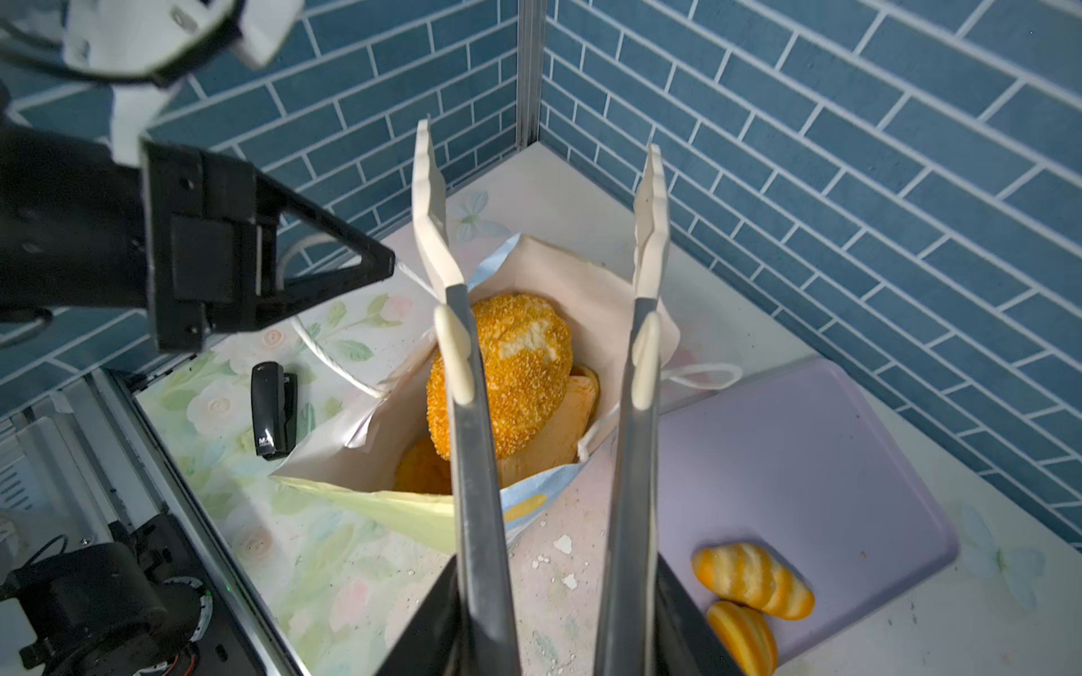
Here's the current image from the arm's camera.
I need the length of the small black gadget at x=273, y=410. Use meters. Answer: 0.105 m.
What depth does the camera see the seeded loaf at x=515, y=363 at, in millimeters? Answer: 250 mm.
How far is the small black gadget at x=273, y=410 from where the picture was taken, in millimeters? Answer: 431 mm.
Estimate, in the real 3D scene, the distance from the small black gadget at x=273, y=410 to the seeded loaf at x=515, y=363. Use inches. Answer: 13.7 in.
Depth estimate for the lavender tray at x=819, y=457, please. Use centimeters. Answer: 51.0 cm.
